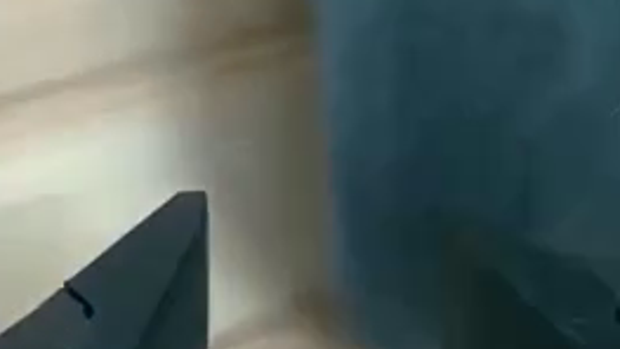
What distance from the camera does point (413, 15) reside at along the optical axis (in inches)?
6.68

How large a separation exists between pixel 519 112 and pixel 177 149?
79 millimetres

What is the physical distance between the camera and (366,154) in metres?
0.167

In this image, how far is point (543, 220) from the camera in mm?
184

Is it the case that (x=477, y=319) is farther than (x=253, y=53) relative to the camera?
No

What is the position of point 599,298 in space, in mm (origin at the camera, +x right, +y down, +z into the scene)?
(29, 12, 79)

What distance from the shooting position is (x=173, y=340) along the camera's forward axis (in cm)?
7.8

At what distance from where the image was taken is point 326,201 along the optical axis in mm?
189

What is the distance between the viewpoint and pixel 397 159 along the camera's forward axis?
169 millimetres

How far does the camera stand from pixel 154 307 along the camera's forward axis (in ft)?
0.235

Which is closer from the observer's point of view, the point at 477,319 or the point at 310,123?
the point at 477,319

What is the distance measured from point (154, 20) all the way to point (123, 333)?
11.4 centimetres

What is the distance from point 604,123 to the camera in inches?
7.57

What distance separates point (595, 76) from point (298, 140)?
2.94 inches

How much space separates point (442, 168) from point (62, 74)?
0.085 meters

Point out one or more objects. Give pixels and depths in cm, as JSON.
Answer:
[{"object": "hat", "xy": [607, 67], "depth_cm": 19.2}]

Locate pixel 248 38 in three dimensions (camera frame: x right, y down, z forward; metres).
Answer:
(-0.015, -0.033, 0.181)
